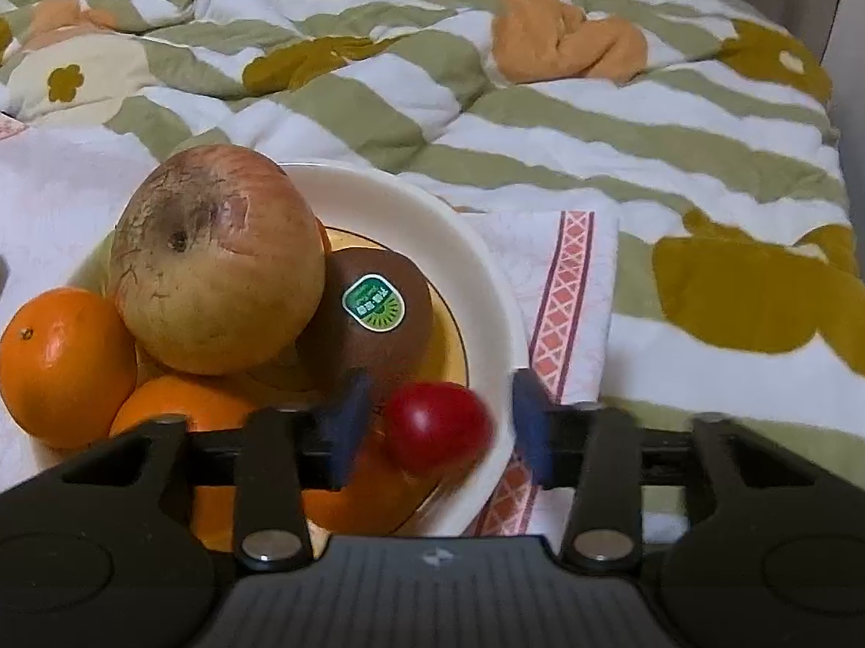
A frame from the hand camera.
Prompt: For the cream bowl seen at (489, 268) and the small red fruit seen at (440, 426), whose distance to the camera is larger?
Response: Looks like the cream bowl.

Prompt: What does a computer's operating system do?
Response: It manages the computer's hardware and lets other programs run.

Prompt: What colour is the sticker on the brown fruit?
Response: The sticker is green and white.

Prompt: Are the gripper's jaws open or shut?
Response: The gripper's jaws are open.

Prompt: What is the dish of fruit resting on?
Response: It is resting on a white cloth with a red patterned border.

Prompt: Would the small red fruit seen at (440, 426) go between two walls 76 millimeters apart? True or false?
Response: true

